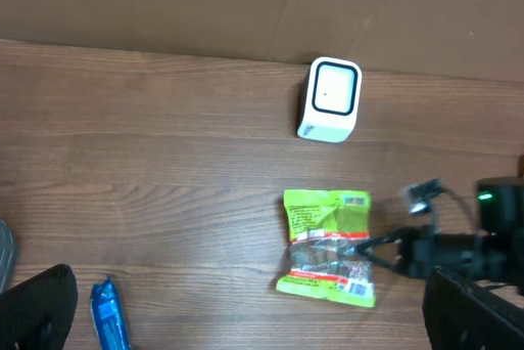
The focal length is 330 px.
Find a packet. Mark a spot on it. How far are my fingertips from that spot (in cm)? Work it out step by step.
Where the fingertips would meet: at (244, 284), depth ≈ 9.5 cm
Packet: at (330, 274), depth ≈ 52.3 cm
Ahead = object depth - fingertip depth = 52.3 - 9.5 = 42.8 cm
Right of the fingertips ≈ 13.1 cm
Down from the fingertips ≈ 13.7 cm
Straight-line distance = √(ahead² + right² + down²) = √(42.8² + 13.1² + 13.7²) = 46.8 cm
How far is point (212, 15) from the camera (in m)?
0.544
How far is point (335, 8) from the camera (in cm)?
53.0
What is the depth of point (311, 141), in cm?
59.9
